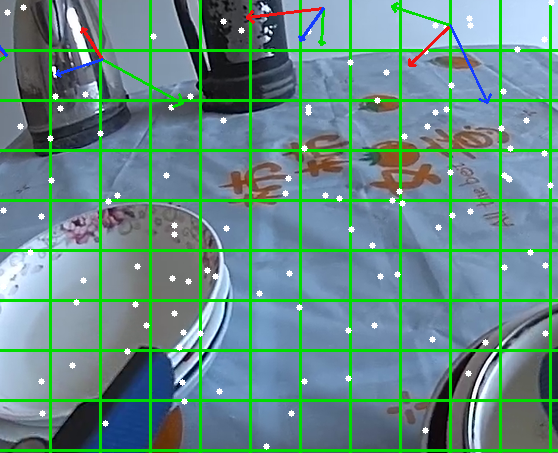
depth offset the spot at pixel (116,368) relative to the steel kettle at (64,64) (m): -0.33
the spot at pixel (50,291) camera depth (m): 0.29
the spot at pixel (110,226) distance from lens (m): 0.32
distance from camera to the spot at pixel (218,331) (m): 0.23
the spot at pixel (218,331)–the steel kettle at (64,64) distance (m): 0.51
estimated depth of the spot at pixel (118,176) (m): 0.50
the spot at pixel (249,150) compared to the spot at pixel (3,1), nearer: spot at pixel (249,150)
